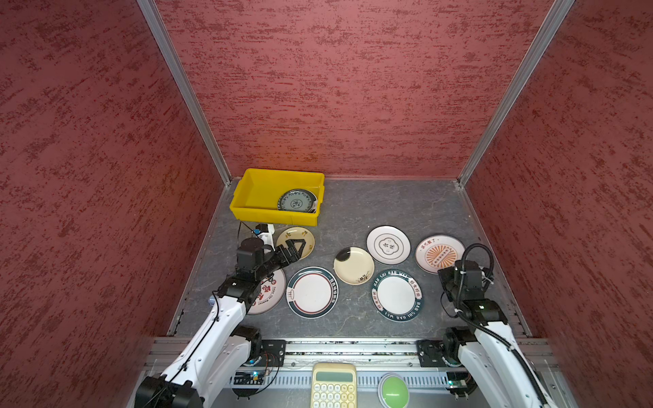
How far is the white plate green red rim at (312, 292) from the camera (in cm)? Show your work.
Endpoints: (285, 292), (338, 292)
Actual span: about 18.6 cm
Apparent span = 338 - 285 = 53 px
Focal length: about 250 px
Depth = focal length * actual span / apparent span = 250 * 18.6 / 53 = 87.7 cm
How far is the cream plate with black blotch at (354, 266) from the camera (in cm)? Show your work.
Endpoints: (354, 247), (354, 285)
Actual span: about 14.4 cm
Apparent span = 285 - 247 = 38 px
Depth = focal length * actual span / apparent span = 250 * 14.4 / 38 = 94.7 cm
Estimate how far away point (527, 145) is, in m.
0.88
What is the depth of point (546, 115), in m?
0.80
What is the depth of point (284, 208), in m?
1.10
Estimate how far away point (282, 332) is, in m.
0.80
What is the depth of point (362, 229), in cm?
106.3
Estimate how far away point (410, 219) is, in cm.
109.9
